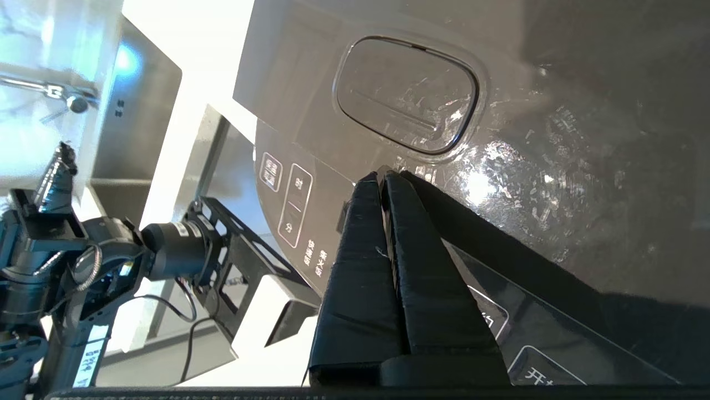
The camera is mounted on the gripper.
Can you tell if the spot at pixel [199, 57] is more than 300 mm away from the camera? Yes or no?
yes
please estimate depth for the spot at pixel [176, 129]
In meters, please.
0.696 m
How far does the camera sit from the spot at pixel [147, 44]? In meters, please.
0.941 m
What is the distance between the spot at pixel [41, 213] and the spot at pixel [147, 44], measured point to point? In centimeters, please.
74.1 cm
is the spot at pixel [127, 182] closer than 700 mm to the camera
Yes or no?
no
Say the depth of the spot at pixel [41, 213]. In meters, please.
0.379 m
